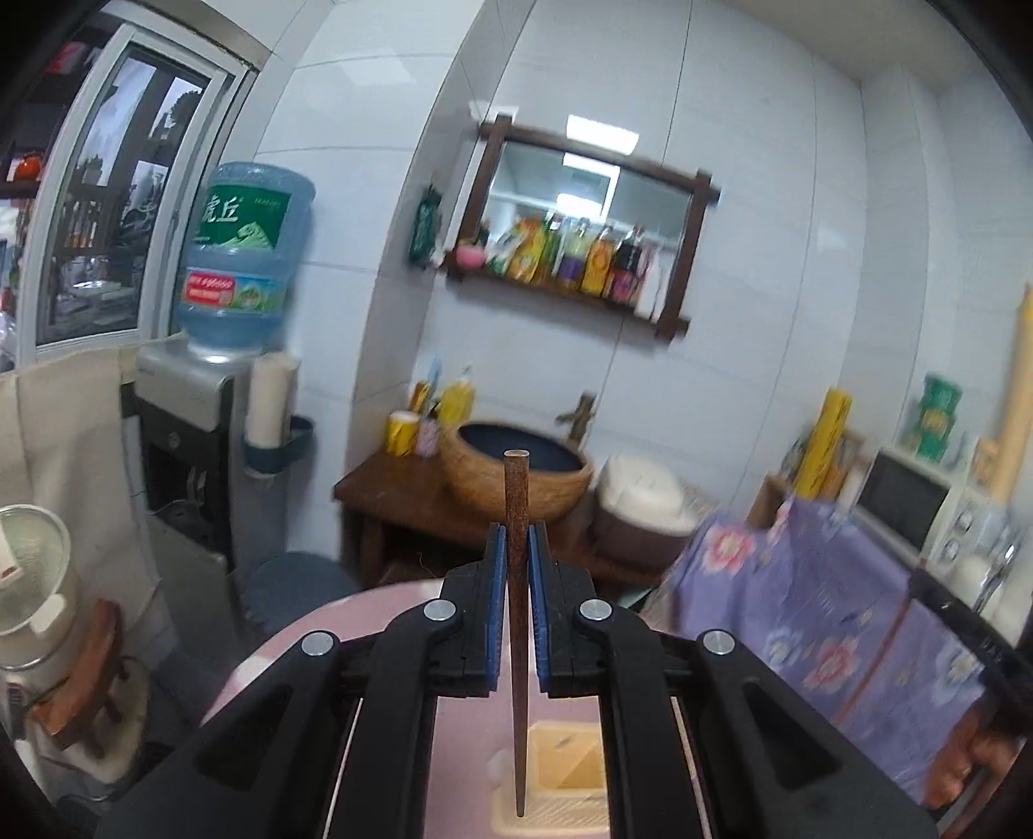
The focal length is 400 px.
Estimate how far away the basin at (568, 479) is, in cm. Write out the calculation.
True span ≈ 35.1 cm
Edges: (443, 471), (592, 471)
Apparent span = 592 − 443 = 149 px
Depth = focal length × true span / apparent span = 400 × 35.1 / 149 = 94.2 cm
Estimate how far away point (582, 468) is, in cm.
99.8
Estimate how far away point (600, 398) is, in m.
1.206
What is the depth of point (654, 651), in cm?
6.4
